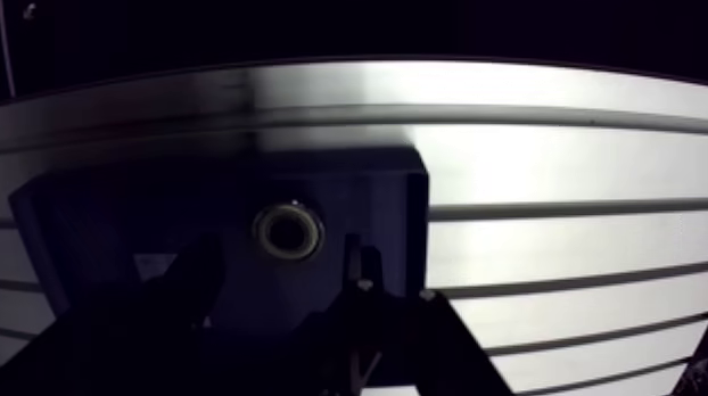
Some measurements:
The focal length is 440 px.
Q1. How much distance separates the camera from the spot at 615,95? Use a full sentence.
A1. The z-distance from the camera to the spot at 615,95 is 184 millimetres.

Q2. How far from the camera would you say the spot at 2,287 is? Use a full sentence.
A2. The range from the camera to the spot at 2,287 is 239 millimetres.

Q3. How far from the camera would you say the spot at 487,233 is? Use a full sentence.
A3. In camera coordinates, the spot at 487,233 has a depth of 217 millimetres.

